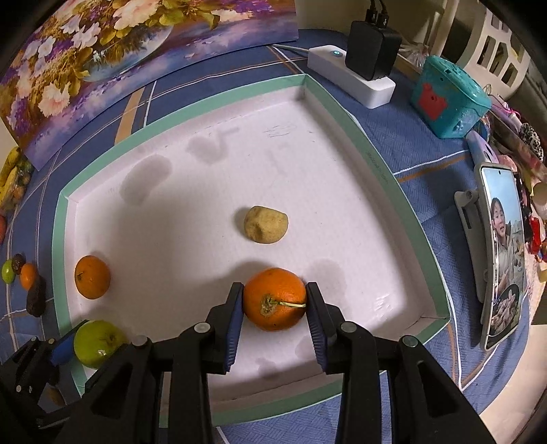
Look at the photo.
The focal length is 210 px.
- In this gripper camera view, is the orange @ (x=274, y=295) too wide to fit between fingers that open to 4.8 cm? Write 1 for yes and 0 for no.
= 0
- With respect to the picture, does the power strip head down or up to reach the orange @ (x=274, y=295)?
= down
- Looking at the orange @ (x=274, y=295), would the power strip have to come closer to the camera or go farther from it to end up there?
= closer
